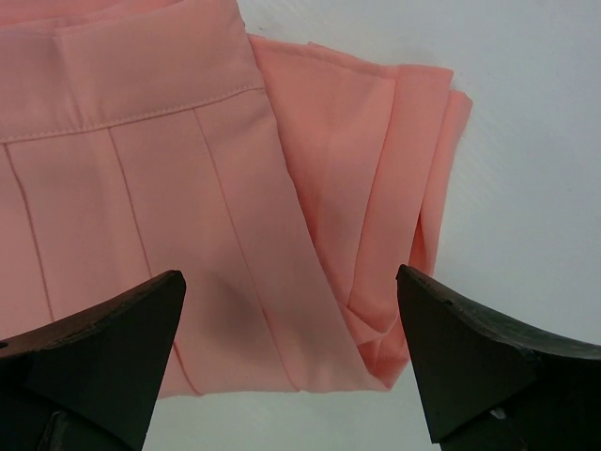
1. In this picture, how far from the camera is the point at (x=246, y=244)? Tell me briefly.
In this image, the depth of the point at (x=246, y=244) is roughly 0.194 m.
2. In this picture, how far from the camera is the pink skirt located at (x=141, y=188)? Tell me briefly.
In this image, the depth of the pink skirt located at (x=141, y=188) is roughly 0.185 m.
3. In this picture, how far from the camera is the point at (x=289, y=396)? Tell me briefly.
In this image, the depth of the point at (x=289, y=396) is roughly 0.245 m.
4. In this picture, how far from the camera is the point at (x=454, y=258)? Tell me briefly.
In this image, the depth of the point at (x=454, y=258) is roughly 0.230 m.
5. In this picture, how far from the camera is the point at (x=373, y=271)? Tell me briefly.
In this image, the depth of the point at (x=373, y=271) is roughly 0.213 m.
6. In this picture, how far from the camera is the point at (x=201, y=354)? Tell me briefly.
In this image, the depth of the point at (x=201, y=354) is roughly 0.196 m.
